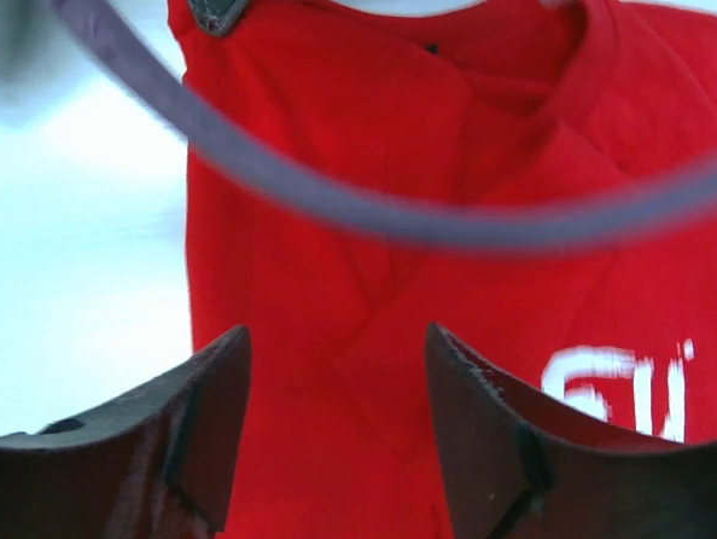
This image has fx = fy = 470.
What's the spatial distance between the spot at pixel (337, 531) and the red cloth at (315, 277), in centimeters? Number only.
10.7
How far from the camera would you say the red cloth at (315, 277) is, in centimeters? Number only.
20.7
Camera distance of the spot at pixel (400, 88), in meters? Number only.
0.217
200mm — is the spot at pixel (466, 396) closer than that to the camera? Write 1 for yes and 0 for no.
1
